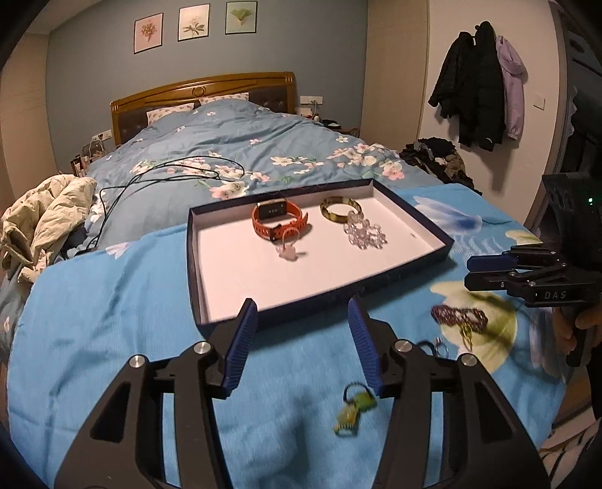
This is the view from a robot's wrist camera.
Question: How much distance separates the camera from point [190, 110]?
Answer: 157.4cm

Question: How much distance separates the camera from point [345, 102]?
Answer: 223.1cm

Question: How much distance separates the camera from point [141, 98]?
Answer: 141.8cm

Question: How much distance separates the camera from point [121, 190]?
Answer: 53.1cm

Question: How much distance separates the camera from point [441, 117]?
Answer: 130.1cm

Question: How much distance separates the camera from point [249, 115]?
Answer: 152.4cm

